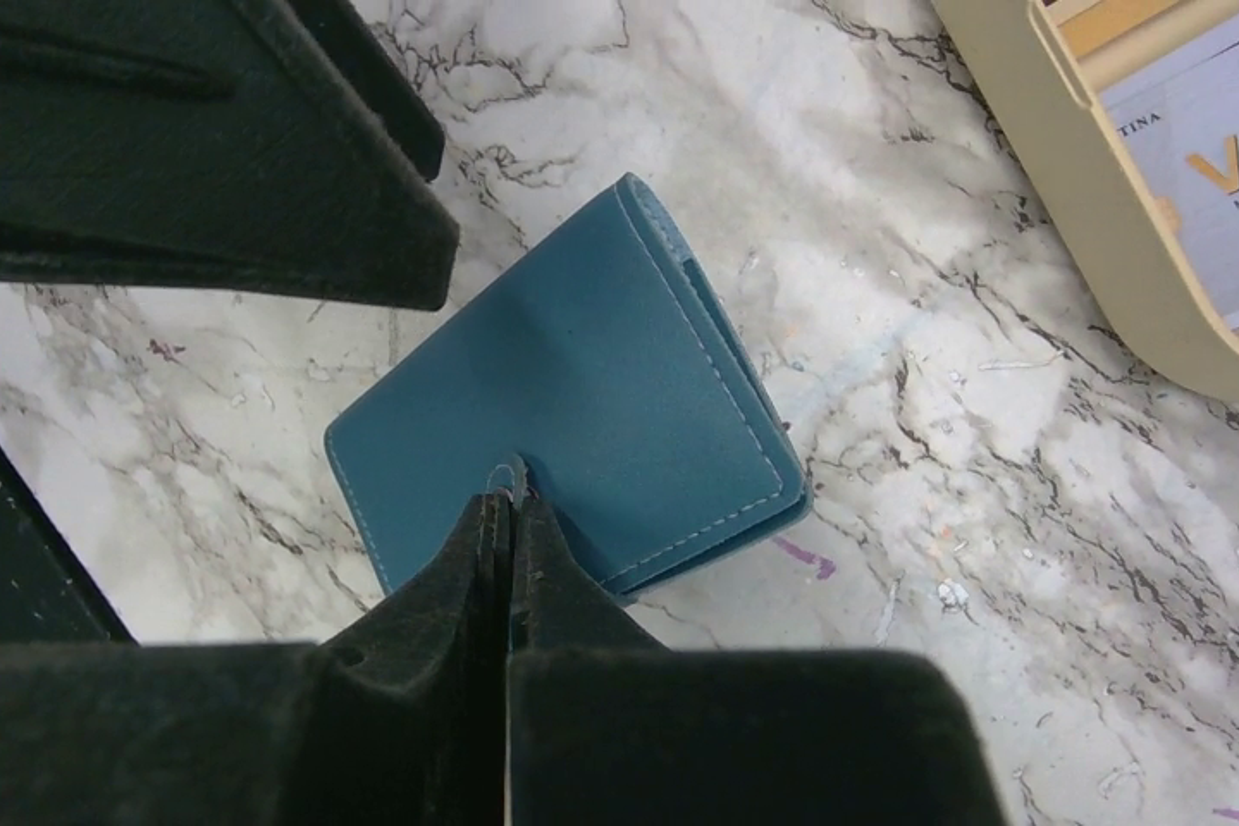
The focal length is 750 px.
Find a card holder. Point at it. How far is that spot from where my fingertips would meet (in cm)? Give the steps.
Where the fingertips would meet: pixel (516, 512), depth ≈ 14.9 cm
Card holder: pixel (585, 374), depth ≈ 14.9 cm
Ahead = object depth - fingertip depth = 14.9 - 14.9 = 0.0 cm
Right of the fingertips ≈ 1.4 cm
Down from the fingertips ≈ -2.7 cm
Straight-line distance = √(ahead² + right² + down²) = √(0.0² + 1.4² + (-2.7)²) = 3.0 cm
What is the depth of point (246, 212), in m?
0.09
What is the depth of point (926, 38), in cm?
19.5
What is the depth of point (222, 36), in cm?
8.2
